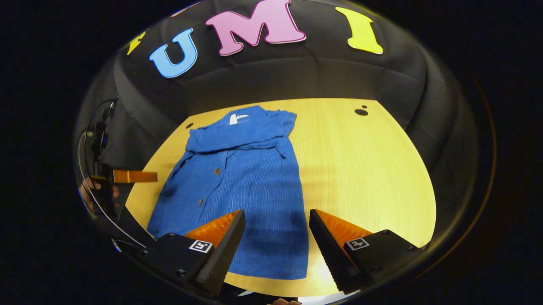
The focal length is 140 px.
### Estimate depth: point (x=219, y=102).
Looks like 25.2 inches.

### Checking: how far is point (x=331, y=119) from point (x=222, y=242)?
Close to 17.7 inches.

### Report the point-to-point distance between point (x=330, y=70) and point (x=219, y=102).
It's about 22.5 inches.

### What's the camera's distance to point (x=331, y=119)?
About 15.8 inches from the camera.

